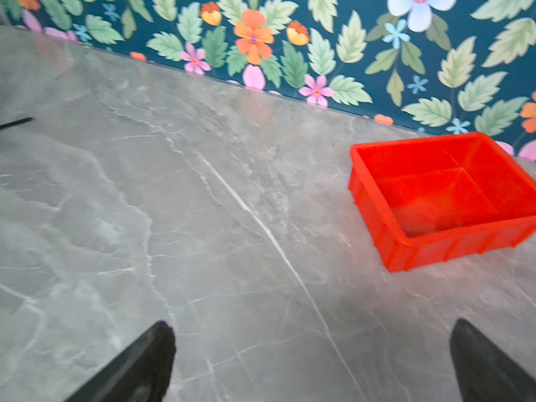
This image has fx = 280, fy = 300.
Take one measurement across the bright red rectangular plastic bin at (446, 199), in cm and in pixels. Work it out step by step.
True span: about 13.7 cm
Edge pixels: (442, 136), (469, 254)
Apparent span = sqrt((469 - 442)^2 + (254 - 136)^2) = 121 px
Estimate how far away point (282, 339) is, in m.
0.233
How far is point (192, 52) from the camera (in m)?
0.530
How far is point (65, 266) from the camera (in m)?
0.257
